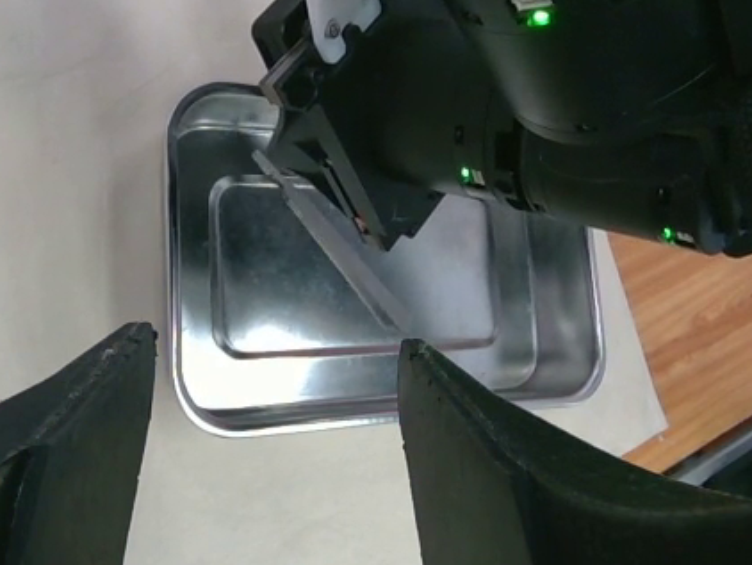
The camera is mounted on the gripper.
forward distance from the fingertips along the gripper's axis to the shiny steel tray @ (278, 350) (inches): 4.4
